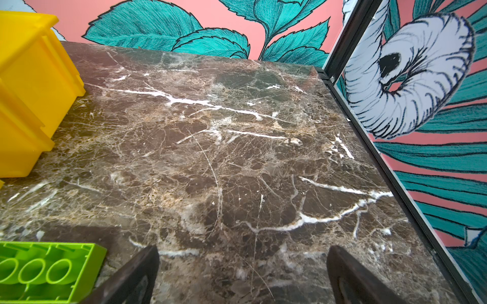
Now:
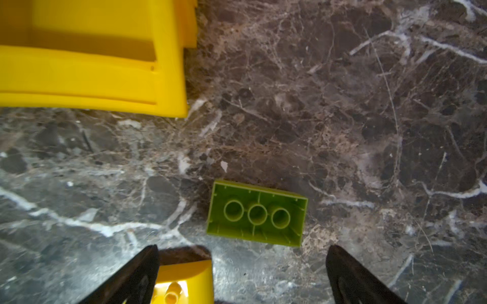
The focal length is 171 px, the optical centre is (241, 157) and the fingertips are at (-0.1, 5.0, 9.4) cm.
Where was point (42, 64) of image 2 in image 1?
out of view
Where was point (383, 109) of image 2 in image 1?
[204, 171]
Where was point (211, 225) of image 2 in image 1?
out of view
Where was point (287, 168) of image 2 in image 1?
[108, 228]
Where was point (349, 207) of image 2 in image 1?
[171, 258]
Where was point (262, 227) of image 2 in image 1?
[43, 289]
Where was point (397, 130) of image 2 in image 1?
[217, 183]
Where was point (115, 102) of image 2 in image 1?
out of view
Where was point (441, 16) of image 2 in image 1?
[240, 120]
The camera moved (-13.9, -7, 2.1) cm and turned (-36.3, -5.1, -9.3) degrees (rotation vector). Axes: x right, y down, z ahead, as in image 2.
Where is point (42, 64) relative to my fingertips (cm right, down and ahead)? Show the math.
In image 1: out of view, so can't triangulate
Depth ~ 8.0 cm
Right of the camera ~ -9.3 cm
Down from the camera ~ -4.1 cm
Offset = (right, down, depth) - fingertips = (-9.3, -4.1, 8.0) - (-0.1, 5.0, 9.4) = (-9.2, -9.1, -1.4) cm
Between the fingers? no
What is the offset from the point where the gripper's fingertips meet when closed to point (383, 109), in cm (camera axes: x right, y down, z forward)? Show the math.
In image 1: (204, 171)
Lens distortion: small
Without the rotation = (204, 171) rotated by (36.3, 5.1, 9.3) degrees = (223, 46)
Disparity in x = 223 - 383 = -160 px
Pixels from centre = 223 - 241 = -18 px
Depth = (focal length * move right - pixels from centre * move ahead) / disparity = (171 * (-13.9) - (-18) * 2.1) / (-160) = (-2376.9 - (-37.8)) / (-160) = -2339.1 / (-160) = 14.6 cm
Right of the camera ~ 12.1 cm
Down from the camera ~ -3.9 cm
Offset = (right, down, depth) - fingertips = (12.1, -3.9, 14.6) - (-0.1, 5.0, 9.4) = (12.2, -8.9, 5.2) cm
Between the fingers? no
